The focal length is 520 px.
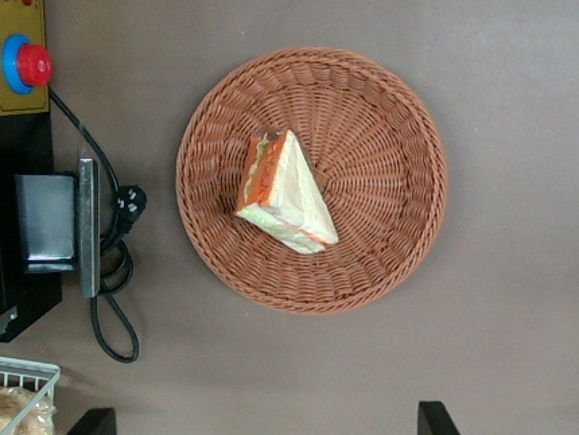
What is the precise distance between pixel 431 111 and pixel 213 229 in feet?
0.93

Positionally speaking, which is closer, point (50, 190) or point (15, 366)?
point (50, 190)

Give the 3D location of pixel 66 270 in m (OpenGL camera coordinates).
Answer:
(-0.225, -0.053, -0.555)

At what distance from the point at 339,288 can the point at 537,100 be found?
0.32 metres

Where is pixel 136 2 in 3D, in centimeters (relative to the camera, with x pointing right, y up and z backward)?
(-16.4, 23.4, -58.2)

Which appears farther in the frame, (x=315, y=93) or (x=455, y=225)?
(x=455, y=225)

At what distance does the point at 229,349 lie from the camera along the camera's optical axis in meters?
0.66

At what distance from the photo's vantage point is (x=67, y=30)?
1.940 feet

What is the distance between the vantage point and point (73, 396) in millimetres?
685

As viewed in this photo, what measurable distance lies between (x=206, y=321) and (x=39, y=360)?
213mm

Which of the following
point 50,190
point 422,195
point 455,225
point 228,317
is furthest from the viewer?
point 228,317

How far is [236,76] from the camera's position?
545 mm

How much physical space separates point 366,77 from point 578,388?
0.48 m

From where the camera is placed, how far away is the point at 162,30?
58.6cm

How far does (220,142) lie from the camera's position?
0.58 metres

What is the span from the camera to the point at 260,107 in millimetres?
579

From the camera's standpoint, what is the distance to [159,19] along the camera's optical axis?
58.4 cm

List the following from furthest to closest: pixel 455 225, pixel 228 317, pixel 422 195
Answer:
pixel 228 317 → pixel 455 225 → pixel 422 195

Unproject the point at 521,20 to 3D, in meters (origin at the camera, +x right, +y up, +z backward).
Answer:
(0.260, 0.221, -0.559)

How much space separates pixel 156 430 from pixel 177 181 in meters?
0.34

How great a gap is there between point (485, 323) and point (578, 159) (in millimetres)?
229

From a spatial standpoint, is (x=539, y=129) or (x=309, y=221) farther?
(x=539, y=129)

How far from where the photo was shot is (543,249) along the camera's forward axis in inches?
24.00
